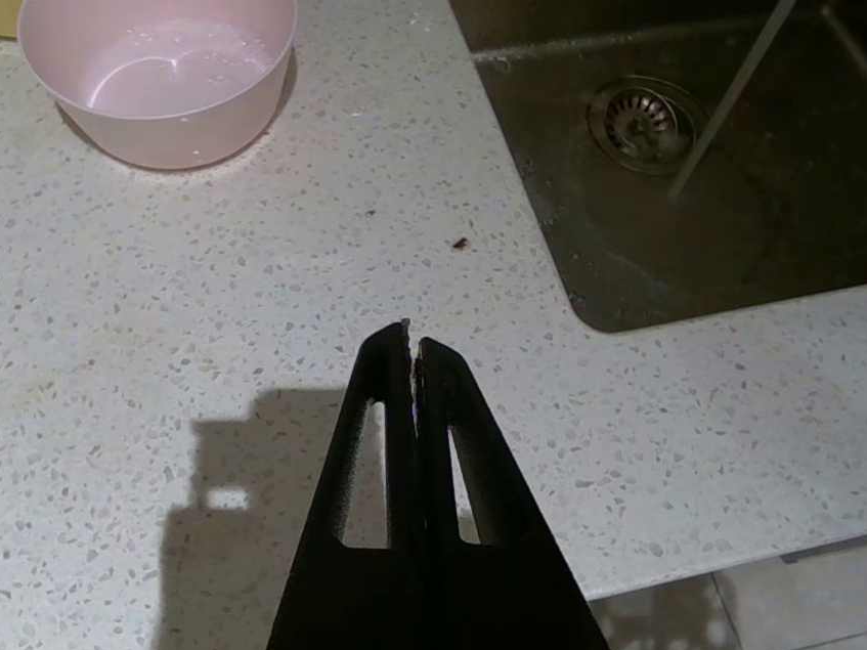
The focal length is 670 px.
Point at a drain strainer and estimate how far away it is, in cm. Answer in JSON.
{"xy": [647, 116], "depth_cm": 61.3}
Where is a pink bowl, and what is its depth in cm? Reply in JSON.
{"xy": [160, 70], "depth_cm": 34.0}
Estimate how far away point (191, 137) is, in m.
0.293
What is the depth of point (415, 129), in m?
0.328
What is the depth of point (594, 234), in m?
0.557
